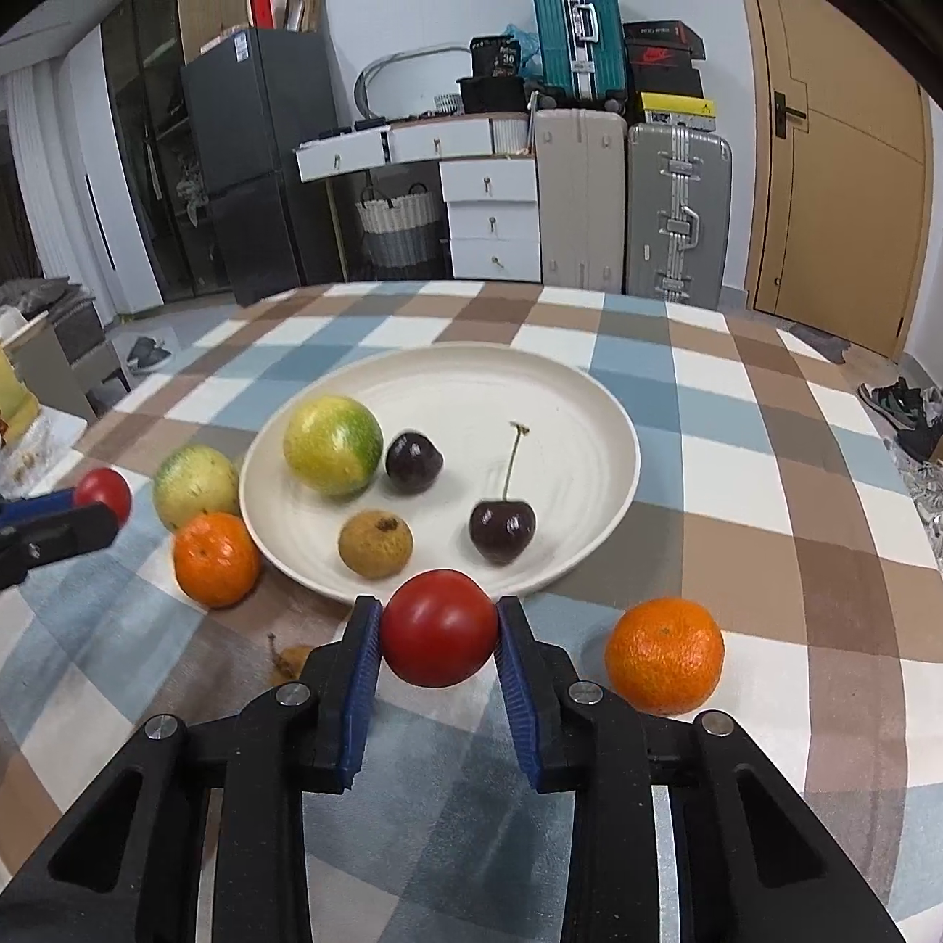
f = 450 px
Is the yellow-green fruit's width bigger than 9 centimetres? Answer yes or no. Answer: no
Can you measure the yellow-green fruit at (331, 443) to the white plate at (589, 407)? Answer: ~14.0 centimetres
